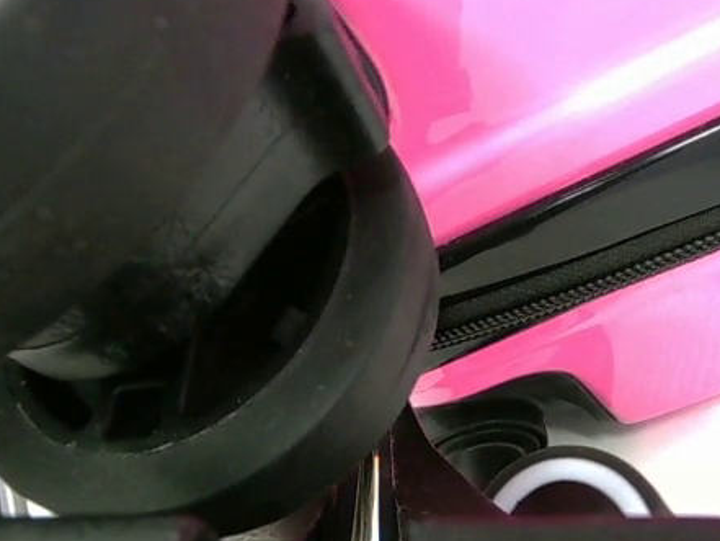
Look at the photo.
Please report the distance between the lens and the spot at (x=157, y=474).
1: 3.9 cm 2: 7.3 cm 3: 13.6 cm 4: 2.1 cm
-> 2
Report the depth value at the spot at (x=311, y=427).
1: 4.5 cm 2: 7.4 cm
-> 2
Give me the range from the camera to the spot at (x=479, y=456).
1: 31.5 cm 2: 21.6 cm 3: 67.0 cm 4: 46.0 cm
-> 2
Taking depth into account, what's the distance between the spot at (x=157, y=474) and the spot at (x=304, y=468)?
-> 1.7 cm
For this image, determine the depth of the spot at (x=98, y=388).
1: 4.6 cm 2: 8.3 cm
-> 2
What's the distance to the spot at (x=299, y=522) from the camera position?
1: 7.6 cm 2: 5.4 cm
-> 1
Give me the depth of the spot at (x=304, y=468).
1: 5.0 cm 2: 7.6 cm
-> 2
